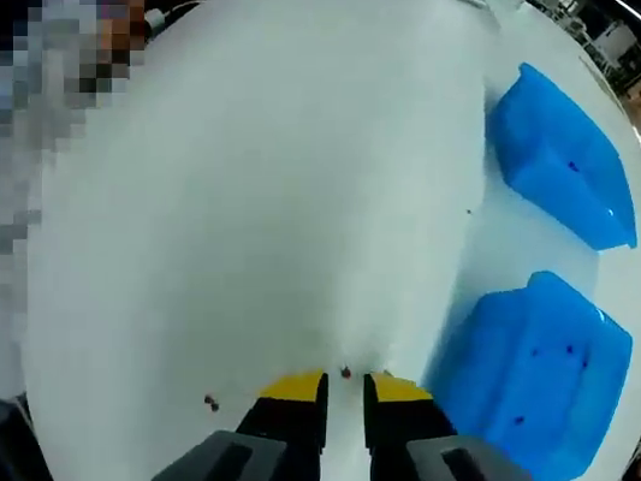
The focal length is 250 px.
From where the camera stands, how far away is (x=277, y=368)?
12.5 cm

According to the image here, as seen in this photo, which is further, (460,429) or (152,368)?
(152,368)

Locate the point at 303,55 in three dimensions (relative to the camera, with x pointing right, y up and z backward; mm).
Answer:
(-19, 166, -185)

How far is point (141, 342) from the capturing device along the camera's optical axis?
0.414ft

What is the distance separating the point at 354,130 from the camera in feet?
0.533

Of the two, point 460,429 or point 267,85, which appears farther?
point 267,85

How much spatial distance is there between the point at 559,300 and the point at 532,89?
0.547 feet

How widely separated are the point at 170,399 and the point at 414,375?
0.154 m

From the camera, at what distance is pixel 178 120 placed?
166 millimetres

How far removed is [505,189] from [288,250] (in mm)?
166

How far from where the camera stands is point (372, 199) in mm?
150

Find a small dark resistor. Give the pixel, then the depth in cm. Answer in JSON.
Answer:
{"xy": [345, 375], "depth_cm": 12.4}

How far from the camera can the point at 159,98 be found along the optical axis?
175 millimetres

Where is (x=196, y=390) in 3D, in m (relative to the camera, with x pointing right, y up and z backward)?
(-0.077, -0.088, -0.120)

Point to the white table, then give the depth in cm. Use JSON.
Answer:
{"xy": [255, 205], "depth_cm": 14.8}

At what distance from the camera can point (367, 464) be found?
0.109m

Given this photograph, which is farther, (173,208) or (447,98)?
(447,98)

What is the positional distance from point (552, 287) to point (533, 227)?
0.089 meters

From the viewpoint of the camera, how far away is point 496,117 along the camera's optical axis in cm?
17.4
